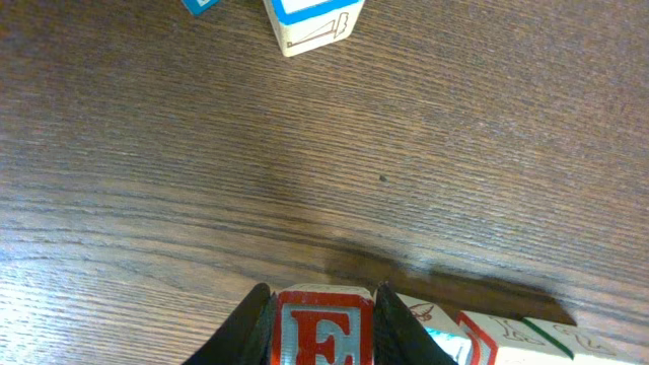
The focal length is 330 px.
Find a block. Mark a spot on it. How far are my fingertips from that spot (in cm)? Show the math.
Where the fingertips would meet: at (320, 302), depth ~ 9.5 cm
Block: at (322, 317), depth ~ 8.0 cm
Ahead = object depth - fingertip depth = 8.0 - 9.5 = -1.5 cm
Right of the fingertips ~ 0.1 cm
Down from the fingertips ~ -0.1 cm
Total distance = sqrt(ahead**2 + right**2 + down**2) = sqrt((-1.5)**2 + 0.1**2 + (-0.1)**2) = 1.5 cm
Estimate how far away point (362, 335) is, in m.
0.080
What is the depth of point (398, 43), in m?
0.139
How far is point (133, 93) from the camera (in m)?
0.131
